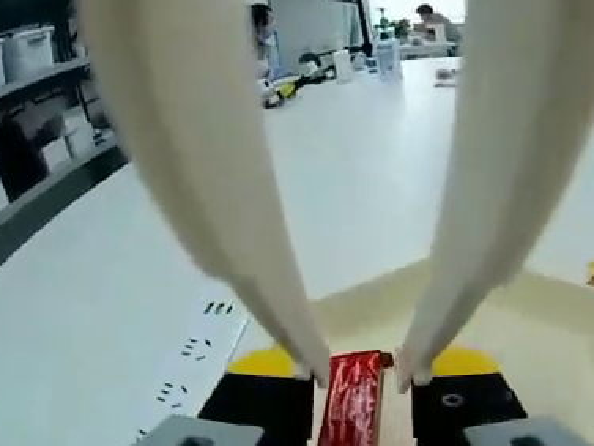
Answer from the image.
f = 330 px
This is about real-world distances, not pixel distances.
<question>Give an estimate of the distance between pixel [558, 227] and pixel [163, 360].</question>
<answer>Approx. 33.8 cm.</answer>
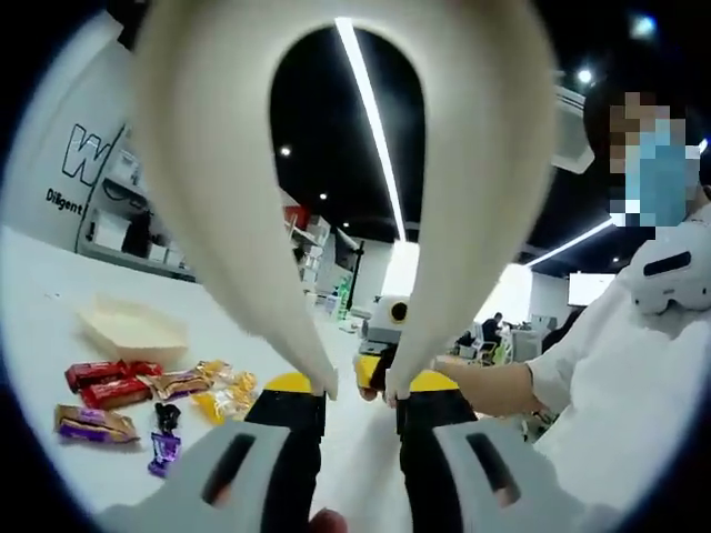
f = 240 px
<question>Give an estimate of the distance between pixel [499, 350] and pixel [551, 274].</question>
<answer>Approx. 317.1 cm.</answer>
